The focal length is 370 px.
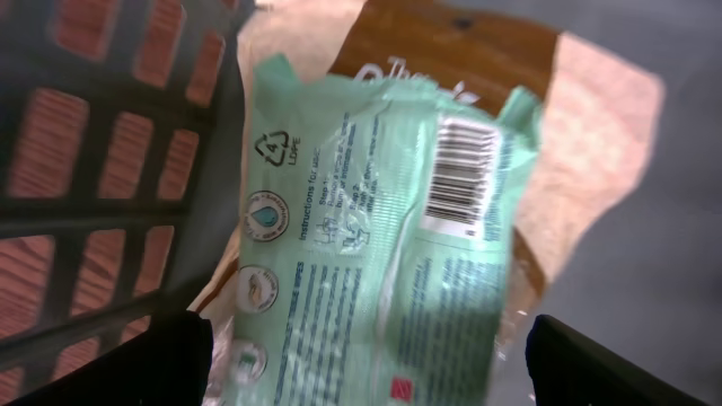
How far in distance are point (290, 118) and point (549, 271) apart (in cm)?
10.1

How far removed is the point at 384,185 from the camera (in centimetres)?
9.4

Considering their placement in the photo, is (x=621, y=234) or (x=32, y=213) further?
(x=621, y=234)

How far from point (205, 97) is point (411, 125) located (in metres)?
0.083

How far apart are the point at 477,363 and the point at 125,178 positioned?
11.4 cm

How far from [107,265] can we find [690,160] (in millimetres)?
212

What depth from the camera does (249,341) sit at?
0.095 m

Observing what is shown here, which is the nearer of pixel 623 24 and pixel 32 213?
pixel 32 213

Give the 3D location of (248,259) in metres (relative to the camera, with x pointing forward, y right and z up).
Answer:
(0.095, -0.029, -0.015)

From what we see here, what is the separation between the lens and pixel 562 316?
14.5 centimetres

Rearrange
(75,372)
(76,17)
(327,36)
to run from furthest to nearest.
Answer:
(327,36), (76,17), (75,372)

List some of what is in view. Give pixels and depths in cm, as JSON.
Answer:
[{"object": "green packet", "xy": [372, 248], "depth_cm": 9.5}]

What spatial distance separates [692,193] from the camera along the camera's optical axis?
0.140 m

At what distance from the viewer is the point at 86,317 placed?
11.2 centimetres

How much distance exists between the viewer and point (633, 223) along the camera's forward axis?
0.465 ft

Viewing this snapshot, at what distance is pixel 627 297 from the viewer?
0.143 m

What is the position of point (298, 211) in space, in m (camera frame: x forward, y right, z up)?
(0.094, -0.016, -0.002)

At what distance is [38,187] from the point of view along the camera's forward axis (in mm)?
88
